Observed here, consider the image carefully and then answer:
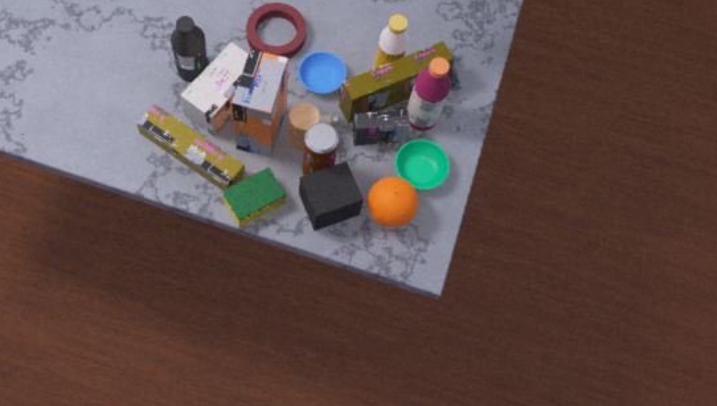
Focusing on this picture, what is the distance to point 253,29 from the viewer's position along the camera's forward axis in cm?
145.2

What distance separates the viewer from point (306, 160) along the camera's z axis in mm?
1315

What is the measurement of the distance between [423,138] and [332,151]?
0.23 metres

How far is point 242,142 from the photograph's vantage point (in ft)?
4.45

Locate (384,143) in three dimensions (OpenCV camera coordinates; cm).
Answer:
(4.4, -10.4, 142.0)

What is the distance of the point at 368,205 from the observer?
1.33 metres

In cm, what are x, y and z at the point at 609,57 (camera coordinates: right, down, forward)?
(69.5, -40.6, 232.0)

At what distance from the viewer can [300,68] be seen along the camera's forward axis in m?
1.44

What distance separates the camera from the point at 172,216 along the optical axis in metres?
2.03

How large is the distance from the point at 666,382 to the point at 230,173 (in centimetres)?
124.4

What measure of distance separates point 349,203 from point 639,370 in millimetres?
1061

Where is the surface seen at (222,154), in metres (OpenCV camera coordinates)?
(-0.226, -0.082, 1.344)

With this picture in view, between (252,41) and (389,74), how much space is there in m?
0.26

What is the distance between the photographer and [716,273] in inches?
83.27

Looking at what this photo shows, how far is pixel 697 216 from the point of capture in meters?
2.17

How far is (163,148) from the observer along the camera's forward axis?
1.37 metres
